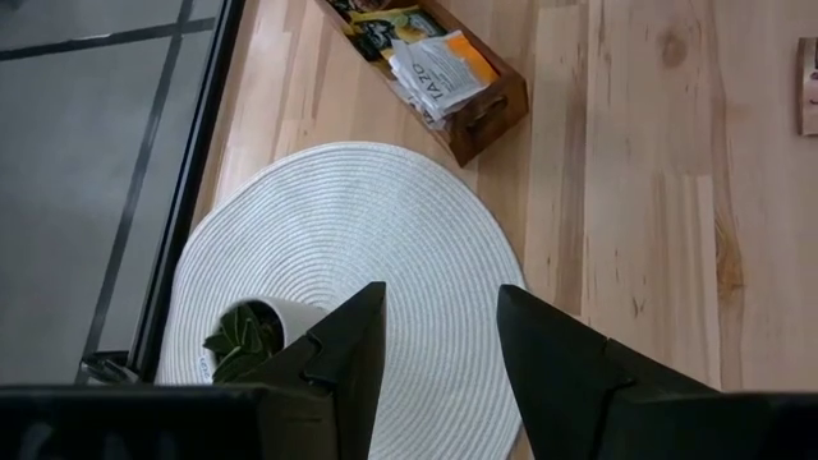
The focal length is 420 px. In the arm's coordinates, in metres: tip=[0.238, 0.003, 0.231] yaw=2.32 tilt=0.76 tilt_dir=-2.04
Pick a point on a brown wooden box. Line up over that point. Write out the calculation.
Brown wooden box: pixel (495, 109)
Where the gripper would land: (520, 357)
Offset right in the image ≈ 0.001 m
Offset up in the image ≈ 0.189 m
Image right, in the arm's axes = (cos(yaw), sin(yaw)) = (cos(2.32), sin(2.32)) = (-0.681, 0.732)
Image up, in the arm's axes = (-sin(yaw), cos(yaw)) = (-0.732, -0.681)
Move = offset right × image right + offset up × image up = 0.001 × (-0.681, 0.732) + 0.189 × (-0.732, -0.681) = (-0.139, -0.128) m
Goal = tip + move = (0.238, 0.003) + (-0.139, -0.128) = (0.099, -0.125) m
Distance to move = √((-0.139)² + (-0.128)²) = 0.189 m
Lined up already (within 0.02 m)? 0.189 ≥ 0.02, so no
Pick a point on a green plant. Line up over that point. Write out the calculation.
Green plant: pixel (246, 340)
Where the gripper would land: (520, 357)
Offset right in the image ≈ -0.188 m
Offset up in the image ≈ 0.011 m
Image right, in the arm's axes = (cos(yaw), sin(yaw)) = (cos(2.32), sin(2.32)) = (-0.681, 0.732)
Image up, in the arm's axes = (-sin(yaw), cos(yaw)) = (-0.732, -0.681)
Move = offset right × image right + offset up × image up = -0.188 × (-0.681, 0.732) + 0.011 × (-0.732, -0.681) = (0.120, -0.145) m
Goal = tip + move = (0.238, 0.003) + (0.120, -0.145) = (0.358, -0.142) m
Distance to move = √(0.120² + (-0.145)²) = 0.188 m
Lined up already (within 0.02 m)? 0.188 ≥ 0.02, so no
